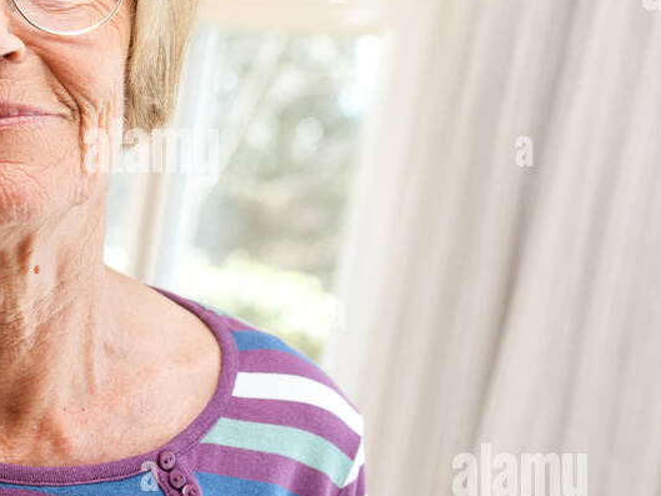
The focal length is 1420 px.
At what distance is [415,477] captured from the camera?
2247mm

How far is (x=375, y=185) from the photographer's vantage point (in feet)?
8.34

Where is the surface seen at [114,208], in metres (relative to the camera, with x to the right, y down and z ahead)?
(-0.58, -0.11, 3.80)

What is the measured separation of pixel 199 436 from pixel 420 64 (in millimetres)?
1495

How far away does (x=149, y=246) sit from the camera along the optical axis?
3523mm

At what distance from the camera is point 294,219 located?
122 inches

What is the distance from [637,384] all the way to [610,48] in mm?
474

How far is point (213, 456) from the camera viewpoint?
40.0 inches

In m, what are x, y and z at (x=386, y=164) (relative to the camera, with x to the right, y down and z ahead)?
(0.10, -0.15, 2.53)

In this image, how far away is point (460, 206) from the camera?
2.27 meters

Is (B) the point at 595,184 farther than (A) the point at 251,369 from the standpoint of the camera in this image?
Yes

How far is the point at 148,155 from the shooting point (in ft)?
11.3

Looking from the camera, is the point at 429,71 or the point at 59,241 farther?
the point at 429,71

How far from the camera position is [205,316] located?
3.76 ft

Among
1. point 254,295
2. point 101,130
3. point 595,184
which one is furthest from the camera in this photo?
point 254,295

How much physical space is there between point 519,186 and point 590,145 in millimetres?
162

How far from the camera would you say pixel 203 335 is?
1.12m

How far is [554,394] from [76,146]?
1228 millimetres

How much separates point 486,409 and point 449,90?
0.52 metres

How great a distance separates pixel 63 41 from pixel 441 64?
1442 millimetres

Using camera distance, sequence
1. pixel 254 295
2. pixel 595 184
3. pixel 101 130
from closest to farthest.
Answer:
pixel 101 130 < pixel 595 184 < pixel 254 295

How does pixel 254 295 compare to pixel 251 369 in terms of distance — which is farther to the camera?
pixel 254 295

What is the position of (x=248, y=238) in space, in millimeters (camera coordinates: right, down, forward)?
(-188, -23, 3243)
